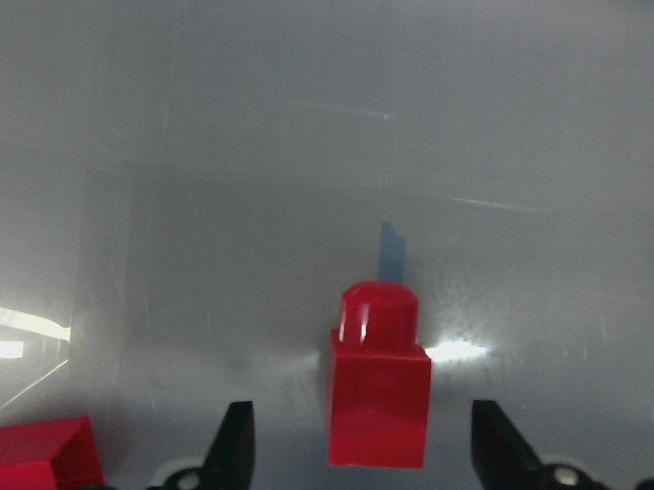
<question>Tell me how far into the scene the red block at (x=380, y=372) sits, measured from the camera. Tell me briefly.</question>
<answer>Maybe 149 millimeters.</answer>
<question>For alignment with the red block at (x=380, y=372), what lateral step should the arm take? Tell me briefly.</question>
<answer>Close to 4 millimeters to the right.</answer>
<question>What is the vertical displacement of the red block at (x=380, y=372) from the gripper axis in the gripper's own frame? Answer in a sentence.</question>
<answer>It's 19 millimeters up.</answer>
